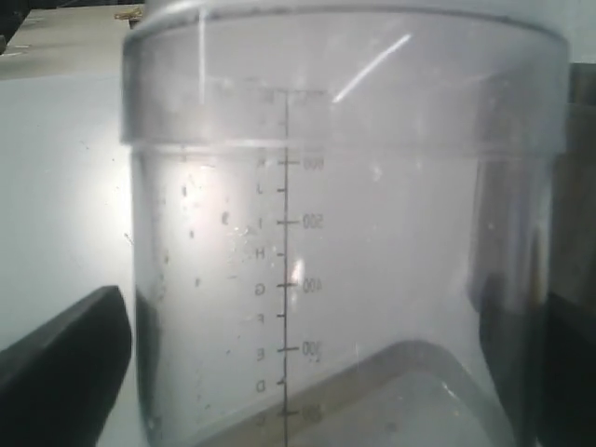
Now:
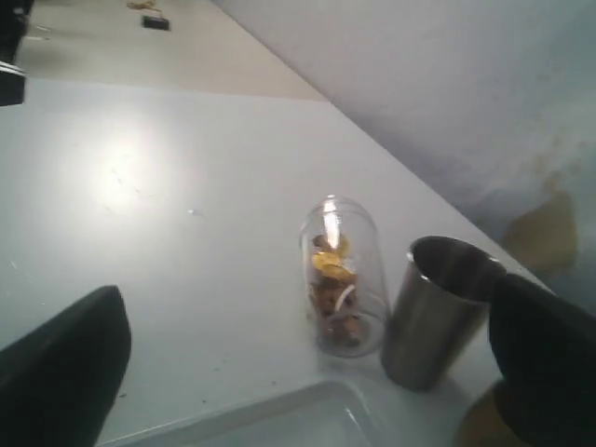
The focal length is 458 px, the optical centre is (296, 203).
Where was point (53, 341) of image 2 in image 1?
on the gripper
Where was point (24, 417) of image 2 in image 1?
on the gripper
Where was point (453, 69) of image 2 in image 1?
out of view
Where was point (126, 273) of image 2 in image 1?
[86, 230]
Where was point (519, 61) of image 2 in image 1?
out of view
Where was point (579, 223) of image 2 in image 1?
out of view
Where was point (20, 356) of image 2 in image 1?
on the gripper
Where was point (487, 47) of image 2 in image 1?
out of view
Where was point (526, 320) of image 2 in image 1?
on the gripper
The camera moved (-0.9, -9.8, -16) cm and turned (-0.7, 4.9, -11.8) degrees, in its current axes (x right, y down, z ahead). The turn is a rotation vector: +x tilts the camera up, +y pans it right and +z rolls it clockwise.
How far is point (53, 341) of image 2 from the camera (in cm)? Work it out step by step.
Match in image 1: it moves with the camera, so can't triangulate
Depth ≈ 8.7 cm
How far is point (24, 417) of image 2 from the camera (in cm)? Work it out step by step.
Match in image 1: it moves with the camera, so can't triangulate
Depth ≈ 7.3 cm
